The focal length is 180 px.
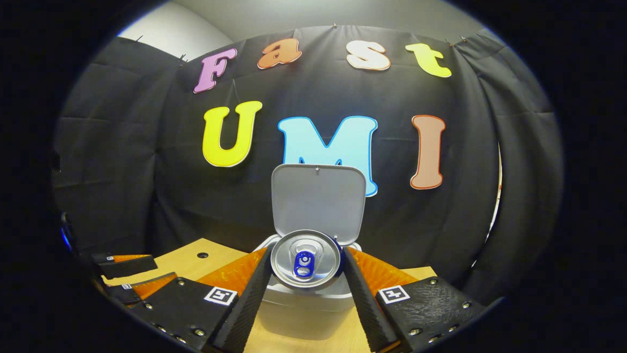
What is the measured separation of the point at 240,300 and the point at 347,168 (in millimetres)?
286

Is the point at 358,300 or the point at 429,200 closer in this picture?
the point at 358,300

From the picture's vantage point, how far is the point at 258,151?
597mm

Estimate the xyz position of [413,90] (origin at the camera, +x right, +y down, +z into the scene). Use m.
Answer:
(0.375, -0.357, 0.480)

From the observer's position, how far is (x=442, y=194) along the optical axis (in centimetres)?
51.0

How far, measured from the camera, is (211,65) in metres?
0.61

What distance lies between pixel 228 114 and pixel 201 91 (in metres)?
0.30

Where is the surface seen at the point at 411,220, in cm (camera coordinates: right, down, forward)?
(36.5, 18.3, 54.0)

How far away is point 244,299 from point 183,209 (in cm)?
90.7

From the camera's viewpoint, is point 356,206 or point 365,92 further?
point 365,92

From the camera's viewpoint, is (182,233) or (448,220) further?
(182,233)

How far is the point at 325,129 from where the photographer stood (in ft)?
1.78

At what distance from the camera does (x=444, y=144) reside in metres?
0.48

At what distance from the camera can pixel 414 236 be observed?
1.784 ft

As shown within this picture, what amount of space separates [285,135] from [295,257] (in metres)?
0.51

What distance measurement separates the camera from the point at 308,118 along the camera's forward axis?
553 mm

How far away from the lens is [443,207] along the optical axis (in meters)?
0.51
